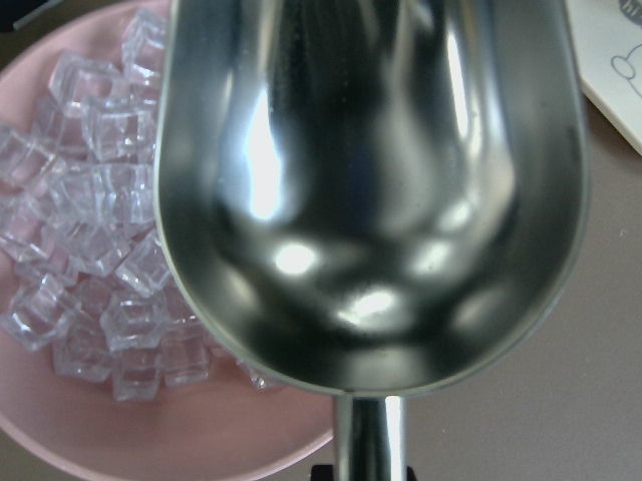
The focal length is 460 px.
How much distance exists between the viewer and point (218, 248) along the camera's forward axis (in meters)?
0.140

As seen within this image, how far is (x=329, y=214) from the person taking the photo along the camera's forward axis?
14.4cm

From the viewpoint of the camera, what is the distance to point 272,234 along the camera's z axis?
0.142 meters

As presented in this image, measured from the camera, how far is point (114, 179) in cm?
20.5

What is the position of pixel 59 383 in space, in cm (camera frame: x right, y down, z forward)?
(-11.4, 6.3, 20.1)

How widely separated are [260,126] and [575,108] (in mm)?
133

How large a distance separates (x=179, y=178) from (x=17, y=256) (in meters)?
0.110

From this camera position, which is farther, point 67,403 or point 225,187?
point 67,403

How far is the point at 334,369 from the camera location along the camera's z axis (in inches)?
4.91

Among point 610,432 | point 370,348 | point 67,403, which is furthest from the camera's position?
point 610,432

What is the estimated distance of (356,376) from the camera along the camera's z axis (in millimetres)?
123

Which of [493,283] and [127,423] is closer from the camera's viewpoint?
[493,283]

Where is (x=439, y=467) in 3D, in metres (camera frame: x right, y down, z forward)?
(0.068, 0.133, 0.270)

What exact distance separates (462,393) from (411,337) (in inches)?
6.53

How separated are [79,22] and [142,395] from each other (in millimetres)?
167

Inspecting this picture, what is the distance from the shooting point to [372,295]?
13.8 cm

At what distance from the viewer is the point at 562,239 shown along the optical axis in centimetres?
17.0

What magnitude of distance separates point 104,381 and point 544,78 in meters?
0.225

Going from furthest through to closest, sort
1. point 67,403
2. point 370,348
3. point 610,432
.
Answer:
point 610,432 > point 67,403 > point 370,348

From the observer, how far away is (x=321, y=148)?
144 mm

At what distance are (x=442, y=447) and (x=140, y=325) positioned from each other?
18.4 centimetres

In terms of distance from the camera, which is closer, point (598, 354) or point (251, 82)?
point (251, 82)

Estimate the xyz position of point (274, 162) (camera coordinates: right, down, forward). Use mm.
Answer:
(-15, -24, 143)
